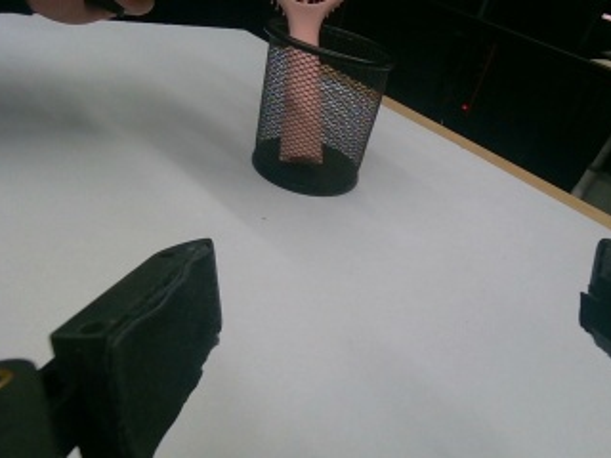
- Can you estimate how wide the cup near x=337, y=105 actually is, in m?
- 0.079 meters or so.
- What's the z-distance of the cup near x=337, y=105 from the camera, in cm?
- Depth: 26.3 centimeters.
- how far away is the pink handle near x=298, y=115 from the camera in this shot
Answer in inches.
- I'd estimate 10.5 inches.
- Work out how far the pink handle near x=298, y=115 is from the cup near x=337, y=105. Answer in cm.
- Straight line: 2.6 centimeters.
